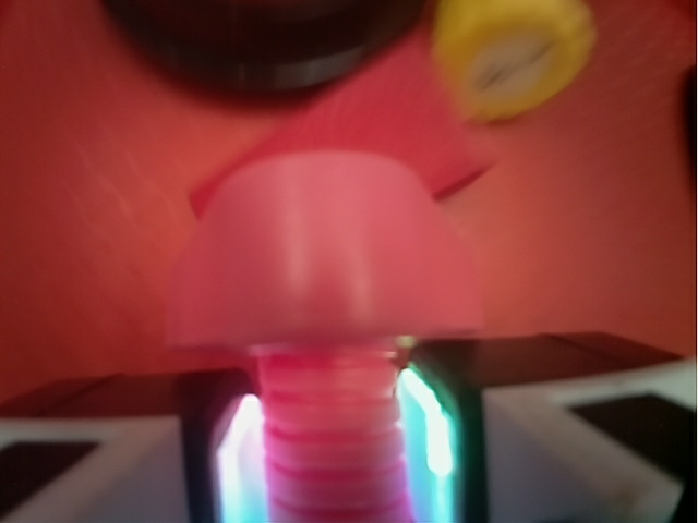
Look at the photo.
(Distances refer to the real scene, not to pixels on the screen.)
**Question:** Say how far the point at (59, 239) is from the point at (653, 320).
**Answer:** 174mm

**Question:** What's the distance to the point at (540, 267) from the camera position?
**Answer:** 101mm

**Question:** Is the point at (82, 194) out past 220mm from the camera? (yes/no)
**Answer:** No

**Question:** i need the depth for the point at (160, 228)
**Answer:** 90mm

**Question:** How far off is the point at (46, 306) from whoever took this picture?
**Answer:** 86mm

